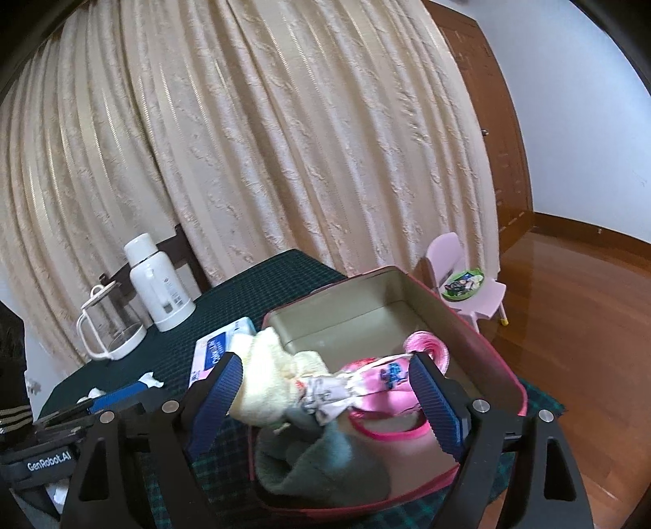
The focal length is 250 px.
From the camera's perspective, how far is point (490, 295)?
0.931 metres

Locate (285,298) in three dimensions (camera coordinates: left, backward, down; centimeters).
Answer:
(7.9, -46.9, 2.1)

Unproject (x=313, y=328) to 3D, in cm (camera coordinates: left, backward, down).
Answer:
(1.7, -33.2, 5.6)

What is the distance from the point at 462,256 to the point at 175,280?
3.965ft

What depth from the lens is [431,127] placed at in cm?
89.1

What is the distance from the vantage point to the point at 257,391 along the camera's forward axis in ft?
0.455

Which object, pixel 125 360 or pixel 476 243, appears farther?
pixel 476 243

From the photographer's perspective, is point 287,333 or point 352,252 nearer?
point 287,333

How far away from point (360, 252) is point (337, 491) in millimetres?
869

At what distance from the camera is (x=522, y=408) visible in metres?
0.100

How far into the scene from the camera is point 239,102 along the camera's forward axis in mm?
637

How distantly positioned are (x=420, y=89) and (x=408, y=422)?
1223 mm

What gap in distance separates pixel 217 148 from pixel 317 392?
2.773ft

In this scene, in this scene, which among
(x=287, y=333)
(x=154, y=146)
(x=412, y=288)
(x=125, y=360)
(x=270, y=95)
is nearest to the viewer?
(x=412, y=288)

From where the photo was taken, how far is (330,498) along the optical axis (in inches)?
4.66

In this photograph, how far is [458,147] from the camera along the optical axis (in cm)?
96.5

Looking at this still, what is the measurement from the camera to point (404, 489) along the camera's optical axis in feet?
0.422

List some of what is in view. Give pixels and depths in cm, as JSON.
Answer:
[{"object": "red tin box", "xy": [484, 341], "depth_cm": 15.2}, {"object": "fluffy yellow cloth", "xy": [269, 383], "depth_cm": 14.3}, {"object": "pink patterned pouch", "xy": [365, 387], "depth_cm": 14.3}]
